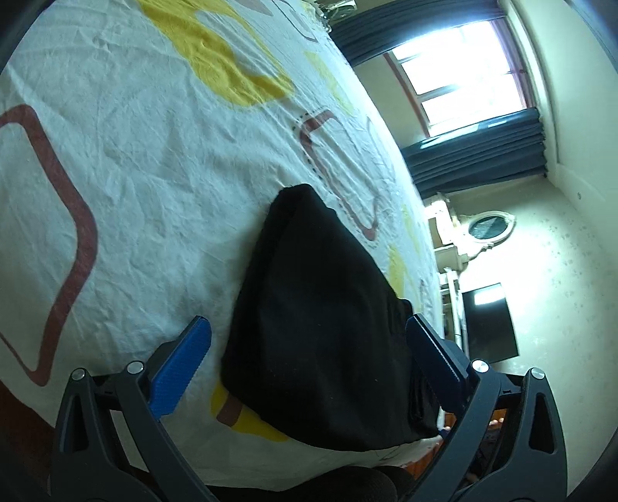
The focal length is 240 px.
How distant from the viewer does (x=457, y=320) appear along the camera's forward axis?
1.813m

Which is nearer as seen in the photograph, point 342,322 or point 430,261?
point 342,322

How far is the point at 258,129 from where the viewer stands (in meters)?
0.197

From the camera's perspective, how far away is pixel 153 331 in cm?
8.5

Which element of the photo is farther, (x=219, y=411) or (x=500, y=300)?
(x=500, y=300)

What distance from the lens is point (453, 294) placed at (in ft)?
6.747

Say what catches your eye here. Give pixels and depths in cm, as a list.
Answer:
- dark screen (491, 324): 161.4 cm

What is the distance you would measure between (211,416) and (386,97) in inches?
129.61

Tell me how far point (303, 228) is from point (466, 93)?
3578mm

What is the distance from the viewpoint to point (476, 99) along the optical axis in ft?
7.055

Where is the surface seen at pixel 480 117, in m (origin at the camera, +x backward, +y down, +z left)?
(-2.269, -1.818, -2.359)

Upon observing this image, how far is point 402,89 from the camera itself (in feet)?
7.734

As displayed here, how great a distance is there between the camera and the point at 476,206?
2865mm

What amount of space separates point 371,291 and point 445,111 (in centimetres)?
343.6

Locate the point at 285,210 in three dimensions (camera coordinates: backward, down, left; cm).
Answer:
(-17.4, -2.9, 1.8)

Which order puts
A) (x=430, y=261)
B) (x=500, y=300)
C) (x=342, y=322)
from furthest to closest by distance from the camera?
(x=500, y=300)
(x=430, y=261)
(x=342, y=322)

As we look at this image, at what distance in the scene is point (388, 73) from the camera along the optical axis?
7.375ft

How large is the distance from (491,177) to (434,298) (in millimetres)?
2923
